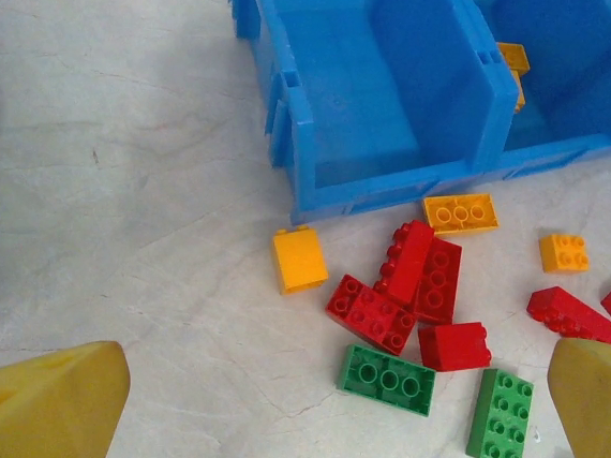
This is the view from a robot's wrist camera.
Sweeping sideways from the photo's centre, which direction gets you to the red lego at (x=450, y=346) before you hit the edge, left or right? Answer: right
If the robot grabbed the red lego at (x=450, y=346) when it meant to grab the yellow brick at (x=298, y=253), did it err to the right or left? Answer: right
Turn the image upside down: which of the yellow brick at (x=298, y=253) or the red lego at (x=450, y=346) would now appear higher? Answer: the red lego
